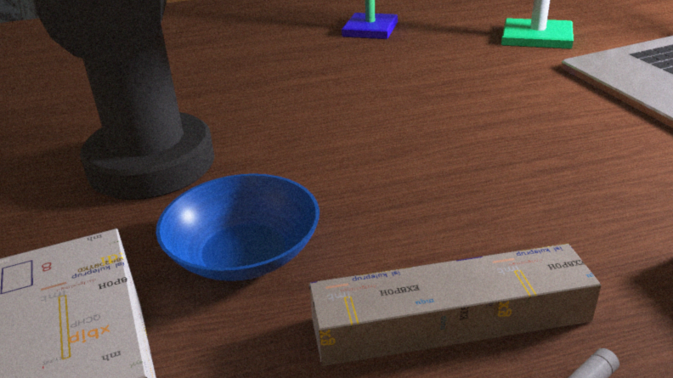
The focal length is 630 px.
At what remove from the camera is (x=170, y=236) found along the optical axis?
519 millimetres

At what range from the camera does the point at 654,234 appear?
53.4 centimetres

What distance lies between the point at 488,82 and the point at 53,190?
20.94 inches

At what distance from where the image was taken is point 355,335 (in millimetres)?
419

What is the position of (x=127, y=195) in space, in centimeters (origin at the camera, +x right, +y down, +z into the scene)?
(-20.5, 0.7, 60.9)

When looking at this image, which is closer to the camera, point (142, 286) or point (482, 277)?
point (482, 277)

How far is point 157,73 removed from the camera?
0.589 meters

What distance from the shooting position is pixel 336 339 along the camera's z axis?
0.418m

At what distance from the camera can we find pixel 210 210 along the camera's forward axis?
56.3 centimetres

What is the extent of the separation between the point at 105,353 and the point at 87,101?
0.550 m

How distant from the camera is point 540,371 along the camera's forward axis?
41.9 cm

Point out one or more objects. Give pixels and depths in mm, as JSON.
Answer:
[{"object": "bowl", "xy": [238, 226], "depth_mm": 564}, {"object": "box", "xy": [450, 303], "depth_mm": 425}]

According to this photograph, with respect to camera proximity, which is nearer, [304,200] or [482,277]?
[482,277]

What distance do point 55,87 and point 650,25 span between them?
2.866 feet

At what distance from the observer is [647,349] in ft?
1.413

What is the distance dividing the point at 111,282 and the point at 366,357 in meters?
0.177

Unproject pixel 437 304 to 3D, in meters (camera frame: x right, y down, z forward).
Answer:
(0.068, 0.078, 0.424)
